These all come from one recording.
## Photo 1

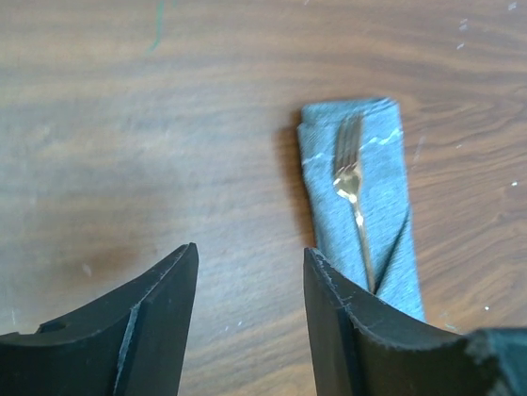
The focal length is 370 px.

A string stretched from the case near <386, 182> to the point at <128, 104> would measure 19.1 cm.
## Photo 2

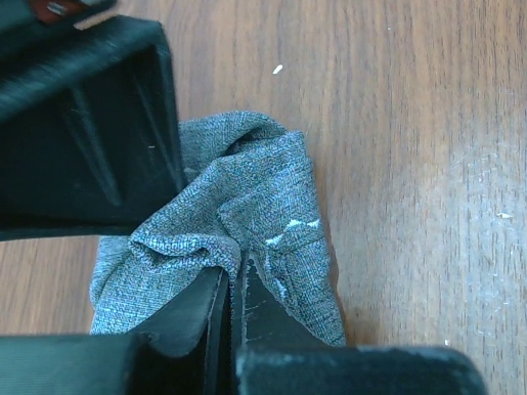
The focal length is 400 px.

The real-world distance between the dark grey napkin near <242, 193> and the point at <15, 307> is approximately 13.7 cm.
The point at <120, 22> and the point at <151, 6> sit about 14.7 cm from each other.
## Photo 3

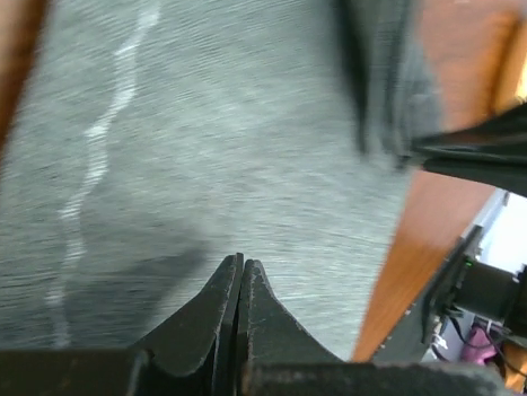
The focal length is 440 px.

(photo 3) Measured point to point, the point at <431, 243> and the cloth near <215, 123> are 36.1 cm apart.
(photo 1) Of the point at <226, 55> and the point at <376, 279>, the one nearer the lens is the point at <226, 55>.
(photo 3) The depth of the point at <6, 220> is 10.3 cm.
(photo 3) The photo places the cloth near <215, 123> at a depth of 14.9 cm.
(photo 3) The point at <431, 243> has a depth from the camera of 44.8 cm.
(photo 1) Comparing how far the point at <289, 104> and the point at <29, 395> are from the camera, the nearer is the point at <29, 395>.
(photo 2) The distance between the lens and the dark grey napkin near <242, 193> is 15.6 cm.
